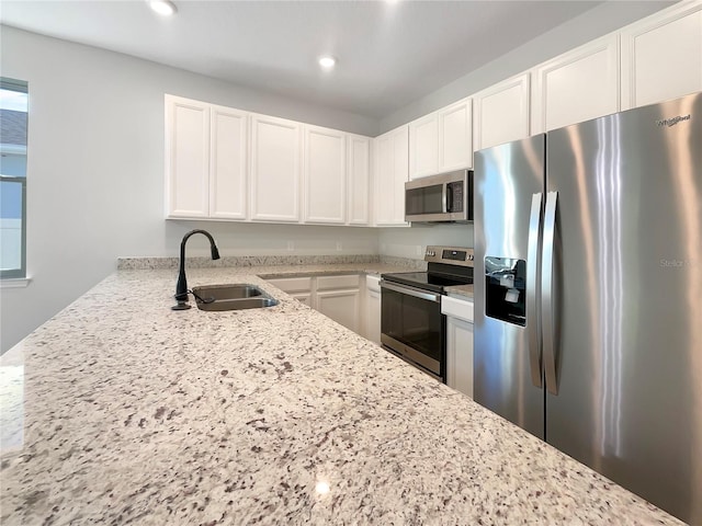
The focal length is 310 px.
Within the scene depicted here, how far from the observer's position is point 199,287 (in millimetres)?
1958

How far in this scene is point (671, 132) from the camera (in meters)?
1.09

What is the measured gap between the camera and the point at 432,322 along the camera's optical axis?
2.23 meters

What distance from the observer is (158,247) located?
9.53ft

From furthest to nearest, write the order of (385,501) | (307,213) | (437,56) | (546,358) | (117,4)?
(307,213), (437,56), (117,4), (546,358), (385,501)

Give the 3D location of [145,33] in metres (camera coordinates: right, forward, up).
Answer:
(-1.55, 2.36, 1.73)

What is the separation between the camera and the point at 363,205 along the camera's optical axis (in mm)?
3586

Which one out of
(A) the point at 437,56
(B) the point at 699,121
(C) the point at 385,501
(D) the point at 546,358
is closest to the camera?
(C) the point at 385,501

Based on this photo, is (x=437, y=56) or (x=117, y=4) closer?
(x=117, y=4)

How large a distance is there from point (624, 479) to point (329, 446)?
1432mm

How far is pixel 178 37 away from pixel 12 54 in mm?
1241

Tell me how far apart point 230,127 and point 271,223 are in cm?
93

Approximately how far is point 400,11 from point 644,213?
6.18 feet

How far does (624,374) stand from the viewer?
1.21m

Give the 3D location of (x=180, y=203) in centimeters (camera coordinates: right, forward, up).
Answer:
(-147, 270, 52)

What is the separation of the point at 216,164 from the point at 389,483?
116 inches

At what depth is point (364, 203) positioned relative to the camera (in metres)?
3.59

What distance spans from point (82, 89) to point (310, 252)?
243 centimetres

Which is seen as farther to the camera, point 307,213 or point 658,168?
point 307,213

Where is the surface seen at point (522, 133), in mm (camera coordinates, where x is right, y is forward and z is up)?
(1110, 2021, 841)

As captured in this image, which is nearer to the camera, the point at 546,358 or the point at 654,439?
the point at 654,439

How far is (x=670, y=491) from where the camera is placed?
110 cm

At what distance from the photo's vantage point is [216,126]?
2789 mm
